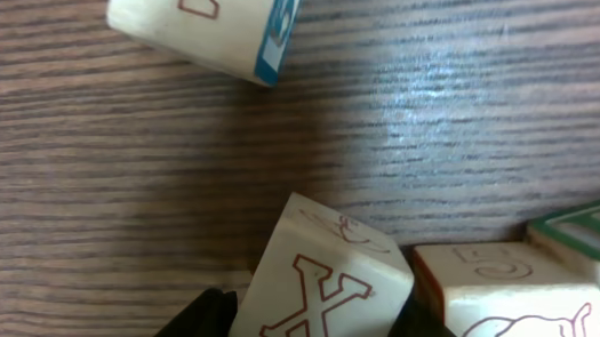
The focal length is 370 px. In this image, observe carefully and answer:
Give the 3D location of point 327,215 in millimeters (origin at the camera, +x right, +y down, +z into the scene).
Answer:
(7, 12, 98)

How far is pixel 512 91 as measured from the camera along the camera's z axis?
99 mm

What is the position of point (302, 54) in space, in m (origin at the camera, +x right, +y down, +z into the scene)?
(0.001, -0.031, 0.102)

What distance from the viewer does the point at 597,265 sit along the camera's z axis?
0.246 ft

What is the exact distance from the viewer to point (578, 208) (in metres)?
0.099

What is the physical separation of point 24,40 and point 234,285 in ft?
0.310

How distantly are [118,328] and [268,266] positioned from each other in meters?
0.072

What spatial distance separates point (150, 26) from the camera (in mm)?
72

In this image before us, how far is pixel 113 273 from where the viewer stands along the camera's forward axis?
0.377 feet

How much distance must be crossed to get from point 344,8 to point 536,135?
62 mm

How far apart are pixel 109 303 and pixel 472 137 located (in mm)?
121

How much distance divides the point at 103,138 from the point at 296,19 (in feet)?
0.216

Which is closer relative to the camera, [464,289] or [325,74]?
[464,289]

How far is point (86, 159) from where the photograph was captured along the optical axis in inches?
4.36

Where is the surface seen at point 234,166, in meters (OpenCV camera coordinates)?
(-0.019, -0.001, 0.107)

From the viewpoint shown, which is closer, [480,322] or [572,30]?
[480,322]

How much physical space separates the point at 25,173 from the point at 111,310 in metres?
0.050

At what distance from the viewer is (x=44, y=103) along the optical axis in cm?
10.9

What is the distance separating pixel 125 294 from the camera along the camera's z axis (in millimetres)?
116

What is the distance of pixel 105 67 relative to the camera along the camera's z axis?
10.7cm

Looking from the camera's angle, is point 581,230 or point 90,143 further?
point 90,143
